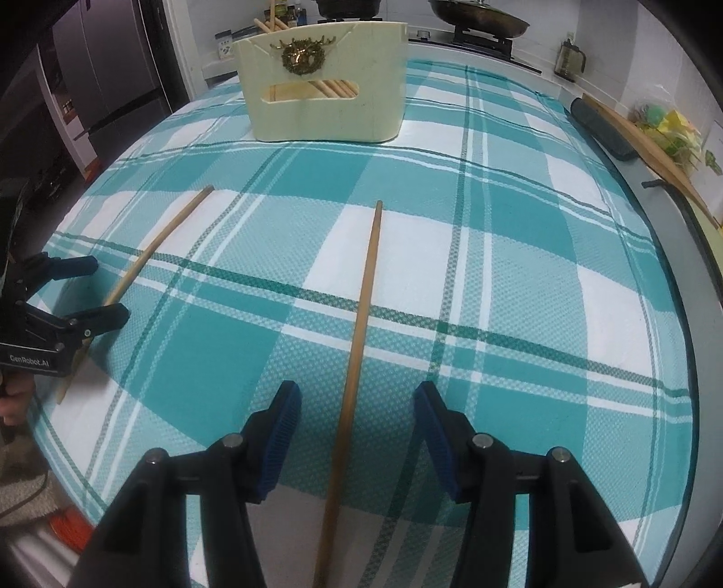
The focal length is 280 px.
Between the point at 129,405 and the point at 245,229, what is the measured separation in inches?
5.55

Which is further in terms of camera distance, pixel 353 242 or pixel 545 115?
pixel 545 115

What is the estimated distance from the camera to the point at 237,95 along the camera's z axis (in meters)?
0.372

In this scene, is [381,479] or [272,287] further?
[272,287]

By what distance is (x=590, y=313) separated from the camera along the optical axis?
0.443 feet

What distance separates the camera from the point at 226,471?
0.061 metres

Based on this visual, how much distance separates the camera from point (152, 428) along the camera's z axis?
11.2 centimetres

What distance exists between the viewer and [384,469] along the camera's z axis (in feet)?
0.348

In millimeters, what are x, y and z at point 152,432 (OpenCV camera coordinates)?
(-112, 65, 111)

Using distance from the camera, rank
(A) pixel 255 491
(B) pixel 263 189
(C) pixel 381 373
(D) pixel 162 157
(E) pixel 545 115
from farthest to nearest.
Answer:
(E) pixel 545 115
(D) pixel 162 157
(B) pixel 263 189
(C) pixel 381 373
(A) pixel 255 491

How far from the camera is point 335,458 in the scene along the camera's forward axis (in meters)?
0.109

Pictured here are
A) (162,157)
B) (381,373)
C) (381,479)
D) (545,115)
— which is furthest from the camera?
(545,115)

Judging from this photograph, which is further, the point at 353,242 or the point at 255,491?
the point at 353,242

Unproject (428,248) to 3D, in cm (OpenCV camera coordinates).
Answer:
(4.4, -3.9, 16.3)

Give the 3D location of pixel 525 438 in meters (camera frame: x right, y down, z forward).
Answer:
(0.082, 0.061, 0.106)

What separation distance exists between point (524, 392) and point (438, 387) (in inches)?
1.84

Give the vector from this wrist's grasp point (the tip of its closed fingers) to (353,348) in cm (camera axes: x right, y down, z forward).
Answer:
(-0.3, -1.9, 0.4)

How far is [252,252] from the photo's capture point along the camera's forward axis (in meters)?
0.167

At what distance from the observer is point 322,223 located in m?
0.176

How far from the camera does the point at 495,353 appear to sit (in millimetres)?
129

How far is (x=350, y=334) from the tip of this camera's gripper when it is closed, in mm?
28

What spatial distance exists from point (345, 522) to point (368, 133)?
0.286 metres

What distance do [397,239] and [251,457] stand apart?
0.466ft

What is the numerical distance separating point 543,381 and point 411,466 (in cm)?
8.2

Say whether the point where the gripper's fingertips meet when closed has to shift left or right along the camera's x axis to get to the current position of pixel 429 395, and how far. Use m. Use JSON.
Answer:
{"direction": "right", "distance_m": 0.027}

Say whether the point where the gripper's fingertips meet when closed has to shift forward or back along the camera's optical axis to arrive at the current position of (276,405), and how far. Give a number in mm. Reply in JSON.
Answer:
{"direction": "back", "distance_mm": 32}

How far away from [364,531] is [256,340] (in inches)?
4.20
